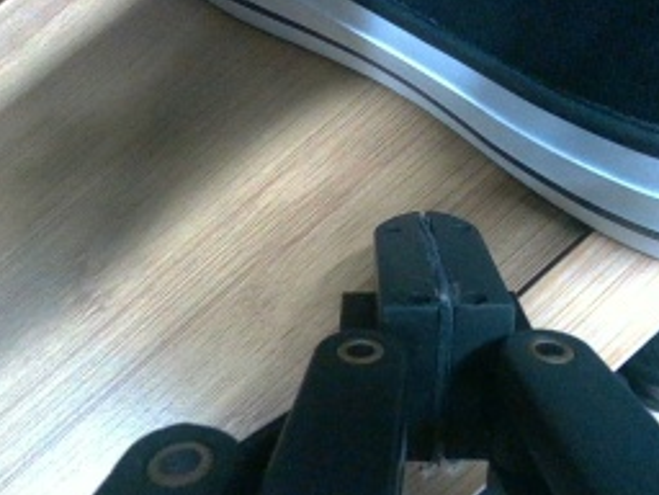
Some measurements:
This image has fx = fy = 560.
Operator: In this picture, how far from the camera is the spot at pixel column 408, row 217?
Robot: 106 mm
Operator: Looking at this photo, what's the depth of the spot at pixel column 588, row 127?
Robot: 90 mm
Operator: Range to the spot at pixel column 477, row 39?
Robot: 100 mm
Operator: Depth to the spot at pixel column 106, row 47, please.
Robot: 167 mm
Operator: Camera-to-spot at pixel column 626, row 315 range?
Robot: 89 mm
Operator: Estimate how far the spot at pixel column 408, row 217 lies from the spot at pixel column 487, row 413 in the physical scene.
Robot: 41 mm
Operator: Distance of the spot at pixel column 606, row 184 from the lens?
Robot: 90 mm
Operator: What's the distance to the spot at pixel column 487, row 413 from the camera position?
Robot: 80 mm
